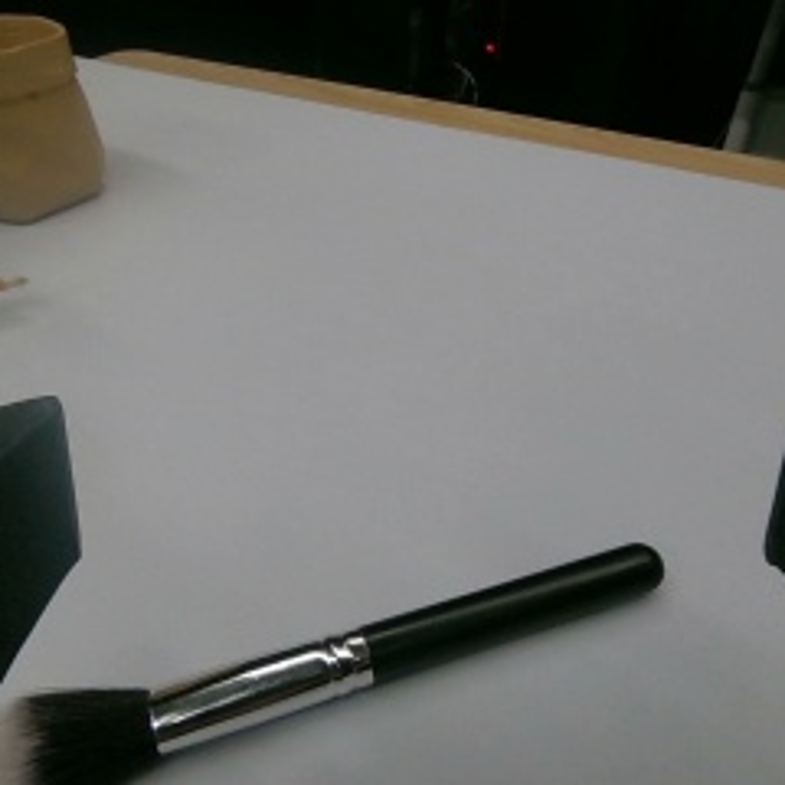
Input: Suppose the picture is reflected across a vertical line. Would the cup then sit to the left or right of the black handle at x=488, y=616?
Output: right
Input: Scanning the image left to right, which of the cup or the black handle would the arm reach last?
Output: the black handle
